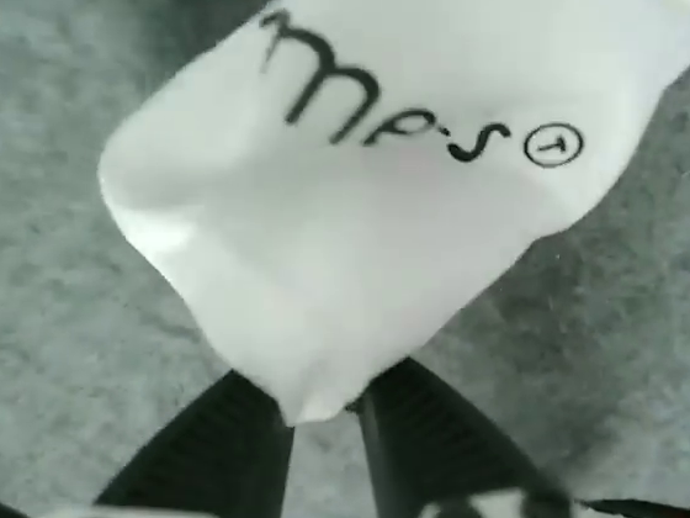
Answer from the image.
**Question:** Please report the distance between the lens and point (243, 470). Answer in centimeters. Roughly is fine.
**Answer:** The camera is 9 cm from point (243, 470).

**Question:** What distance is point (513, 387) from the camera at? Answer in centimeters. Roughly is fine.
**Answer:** Estimated at 21 cm.

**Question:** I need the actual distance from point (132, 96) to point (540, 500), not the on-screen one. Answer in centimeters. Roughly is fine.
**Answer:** Estimated: 14 cm.

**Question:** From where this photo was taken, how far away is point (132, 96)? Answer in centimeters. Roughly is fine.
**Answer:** The camera is 16 cm from point (132, 96).

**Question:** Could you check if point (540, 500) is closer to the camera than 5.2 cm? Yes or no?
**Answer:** No

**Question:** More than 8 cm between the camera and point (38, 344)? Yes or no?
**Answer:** Yes

